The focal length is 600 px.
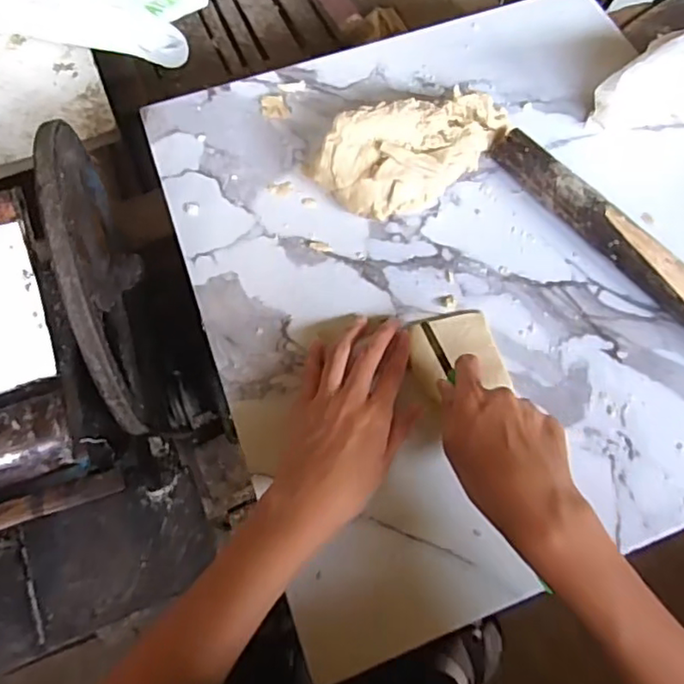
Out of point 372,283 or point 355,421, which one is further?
point 372,283

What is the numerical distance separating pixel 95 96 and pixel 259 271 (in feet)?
1.630

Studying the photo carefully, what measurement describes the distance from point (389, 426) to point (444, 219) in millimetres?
199

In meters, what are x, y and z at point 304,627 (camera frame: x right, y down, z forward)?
(-0.026, 0.182, 0.429)

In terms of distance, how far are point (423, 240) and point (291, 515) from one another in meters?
0.255

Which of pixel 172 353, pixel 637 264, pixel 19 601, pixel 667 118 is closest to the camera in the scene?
pixel 637 264

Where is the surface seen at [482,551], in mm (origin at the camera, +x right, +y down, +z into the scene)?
(94, 138, 446)

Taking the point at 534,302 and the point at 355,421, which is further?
the point at 534,302

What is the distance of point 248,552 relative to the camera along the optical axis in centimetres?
37.6

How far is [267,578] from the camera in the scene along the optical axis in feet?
1.237

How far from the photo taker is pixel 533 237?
1.721 feet

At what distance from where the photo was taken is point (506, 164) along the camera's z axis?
1.697 ft

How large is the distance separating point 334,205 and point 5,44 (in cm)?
65.7

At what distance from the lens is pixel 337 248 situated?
1.678 ft

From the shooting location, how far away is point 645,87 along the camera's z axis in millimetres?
509

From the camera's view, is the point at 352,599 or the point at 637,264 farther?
the point at 637,264

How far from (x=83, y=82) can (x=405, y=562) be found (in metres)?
0.753

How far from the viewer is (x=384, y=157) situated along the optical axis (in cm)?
48.0

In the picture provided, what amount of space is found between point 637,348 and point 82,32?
2.638 ft

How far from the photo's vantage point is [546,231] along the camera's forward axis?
526 millimetres

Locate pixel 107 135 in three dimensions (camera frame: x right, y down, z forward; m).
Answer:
(-0.326, -0.288, 0.787)

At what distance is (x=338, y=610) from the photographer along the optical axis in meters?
0.434

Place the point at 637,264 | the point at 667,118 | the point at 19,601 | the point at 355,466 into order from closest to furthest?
the point at 355,466
the point at 637,264
the point at 667,118
the point at 19,601
